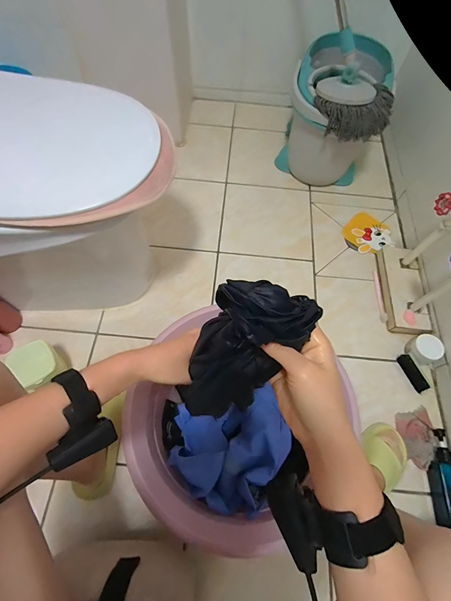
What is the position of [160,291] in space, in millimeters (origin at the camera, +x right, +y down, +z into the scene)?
(-189, -27, 868)

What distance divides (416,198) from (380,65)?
43.3 centimetres

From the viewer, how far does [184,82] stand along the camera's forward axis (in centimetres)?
127.5

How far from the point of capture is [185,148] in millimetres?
1165

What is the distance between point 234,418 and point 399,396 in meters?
0.45

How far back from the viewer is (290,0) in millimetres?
1106

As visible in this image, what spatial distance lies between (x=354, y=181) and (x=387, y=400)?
2.618 ft

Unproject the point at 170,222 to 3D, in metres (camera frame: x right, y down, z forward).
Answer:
(-0.184, -0.263, 1.009)

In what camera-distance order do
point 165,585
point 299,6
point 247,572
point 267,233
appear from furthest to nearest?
point 299,6
point 267,233
point 247,572
point 165,585

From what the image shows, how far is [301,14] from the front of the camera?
44.50 inches

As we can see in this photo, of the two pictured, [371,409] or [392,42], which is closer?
[371,409]

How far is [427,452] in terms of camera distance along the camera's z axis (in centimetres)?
72.2

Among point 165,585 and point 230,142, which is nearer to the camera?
point 165,585

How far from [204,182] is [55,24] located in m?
0.79

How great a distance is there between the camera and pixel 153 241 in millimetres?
975

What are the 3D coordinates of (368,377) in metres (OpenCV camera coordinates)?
(0.391, 0.210, 0.816)

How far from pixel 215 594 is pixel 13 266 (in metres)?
0.83

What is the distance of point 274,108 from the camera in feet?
4.37

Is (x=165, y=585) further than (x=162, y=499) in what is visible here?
No

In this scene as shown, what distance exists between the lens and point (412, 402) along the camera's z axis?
785 mm

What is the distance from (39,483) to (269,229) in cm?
92.8

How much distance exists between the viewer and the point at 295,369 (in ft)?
0.82

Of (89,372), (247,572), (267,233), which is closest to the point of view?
(89,372)
